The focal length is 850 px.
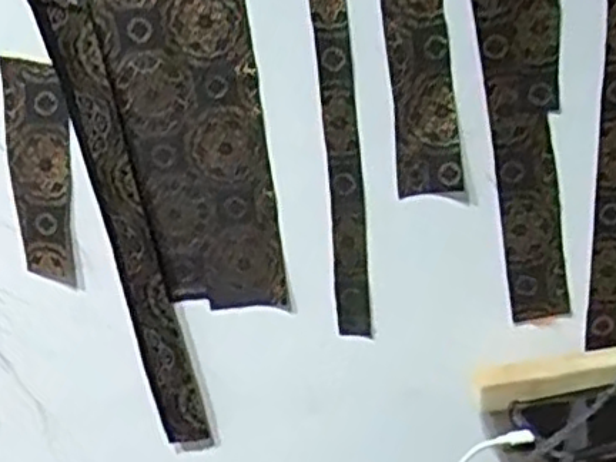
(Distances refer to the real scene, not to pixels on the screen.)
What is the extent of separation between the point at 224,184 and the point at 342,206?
0.09 m

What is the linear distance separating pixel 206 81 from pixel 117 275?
171 mm

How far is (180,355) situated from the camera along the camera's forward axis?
691mm

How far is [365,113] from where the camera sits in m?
0.63

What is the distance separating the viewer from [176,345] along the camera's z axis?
0.69 metres

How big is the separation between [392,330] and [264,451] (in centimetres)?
14.8

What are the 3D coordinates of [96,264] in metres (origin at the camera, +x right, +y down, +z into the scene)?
(-0.168, 0.027, 0.671)

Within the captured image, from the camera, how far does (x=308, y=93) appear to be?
629 mm

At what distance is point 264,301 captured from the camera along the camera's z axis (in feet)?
2.25

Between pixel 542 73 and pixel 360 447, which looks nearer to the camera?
pixel 542 73

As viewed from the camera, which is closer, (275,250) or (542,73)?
(542,73)

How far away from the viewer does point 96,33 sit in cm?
61.1

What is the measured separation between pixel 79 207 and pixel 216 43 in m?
0.17

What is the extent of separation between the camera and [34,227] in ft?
2.19

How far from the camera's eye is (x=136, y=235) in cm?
66.2

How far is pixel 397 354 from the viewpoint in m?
0.68

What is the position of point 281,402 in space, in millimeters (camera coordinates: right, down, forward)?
(-21, 139, 686)

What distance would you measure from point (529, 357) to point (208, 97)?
1.052 feet

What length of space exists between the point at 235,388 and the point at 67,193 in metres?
0.21

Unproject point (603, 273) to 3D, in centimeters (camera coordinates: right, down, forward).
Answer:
(22.7, 3.2, 65.8)
